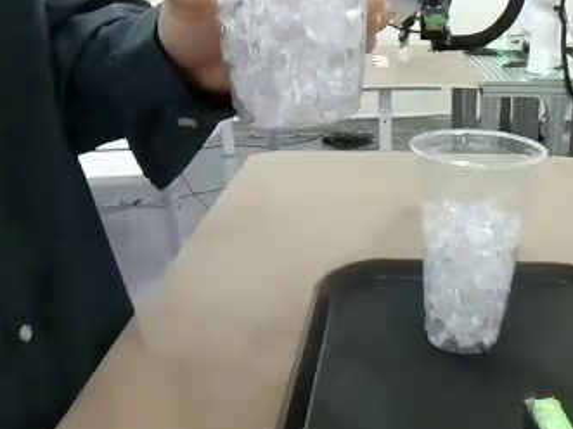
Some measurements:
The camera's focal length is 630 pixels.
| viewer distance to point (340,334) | 0.472 meters |
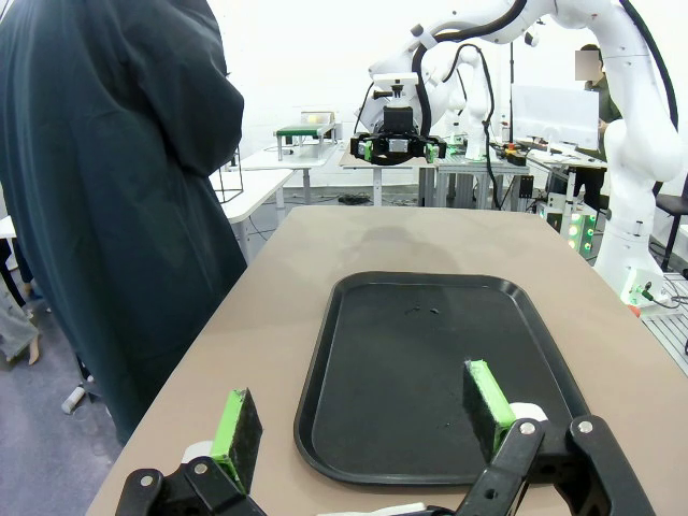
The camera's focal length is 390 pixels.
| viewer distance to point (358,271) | 0.593 meters |
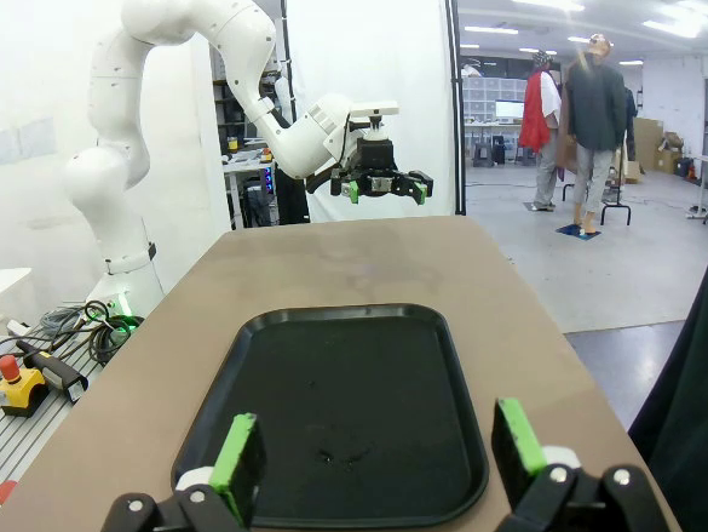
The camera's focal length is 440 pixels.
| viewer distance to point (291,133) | 0.741 meters |
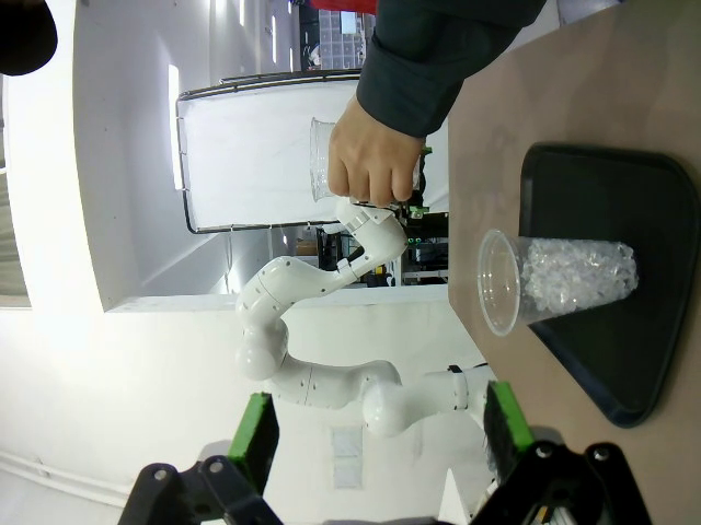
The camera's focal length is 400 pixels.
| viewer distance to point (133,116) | 2.401 meters |
